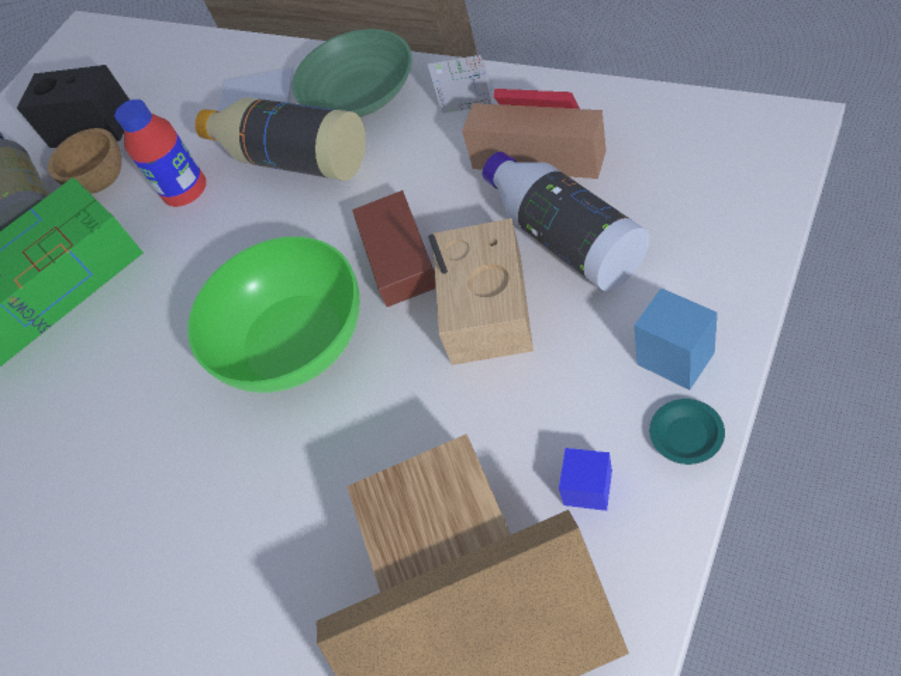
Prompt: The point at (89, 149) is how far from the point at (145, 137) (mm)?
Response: 168

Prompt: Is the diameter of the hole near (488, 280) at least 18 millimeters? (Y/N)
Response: Y

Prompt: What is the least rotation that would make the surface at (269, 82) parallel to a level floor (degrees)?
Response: 0

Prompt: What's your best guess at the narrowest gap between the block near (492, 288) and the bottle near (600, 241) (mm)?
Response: 9

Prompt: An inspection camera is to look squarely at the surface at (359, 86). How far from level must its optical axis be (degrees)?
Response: 90

